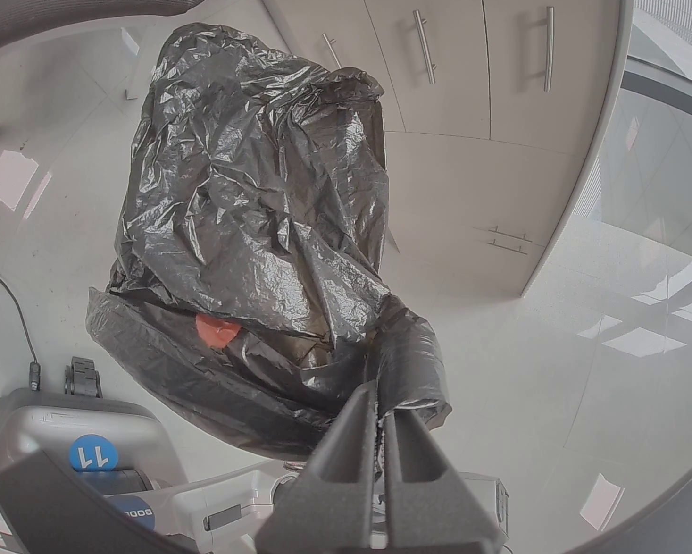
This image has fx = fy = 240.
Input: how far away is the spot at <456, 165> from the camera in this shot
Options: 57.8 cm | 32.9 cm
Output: 57.8 cm
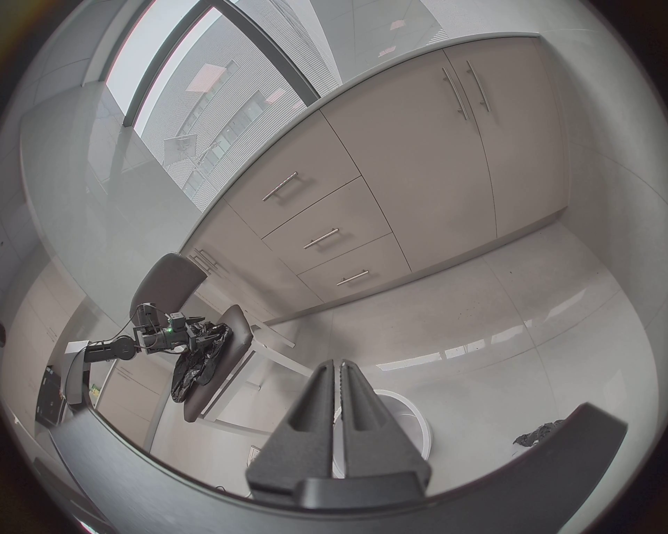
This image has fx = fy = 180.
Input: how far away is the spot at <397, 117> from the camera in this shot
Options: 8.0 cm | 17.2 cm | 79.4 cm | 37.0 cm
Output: 37.0 cm
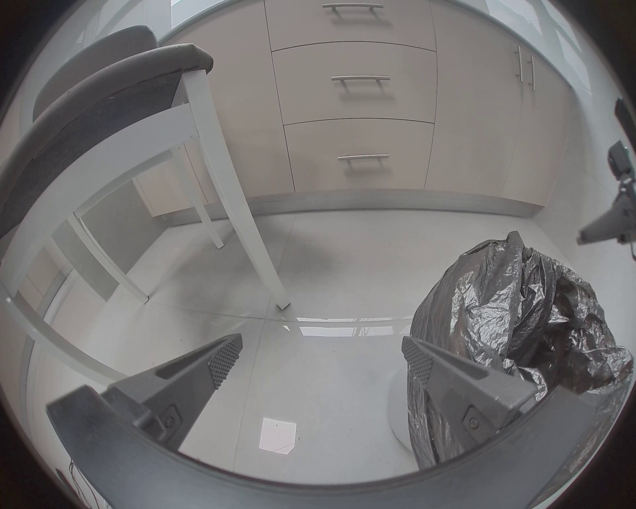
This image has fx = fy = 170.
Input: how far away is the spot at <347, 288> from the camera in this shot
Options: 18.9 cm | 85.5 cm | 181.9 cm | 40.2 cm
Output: 40.2 cm
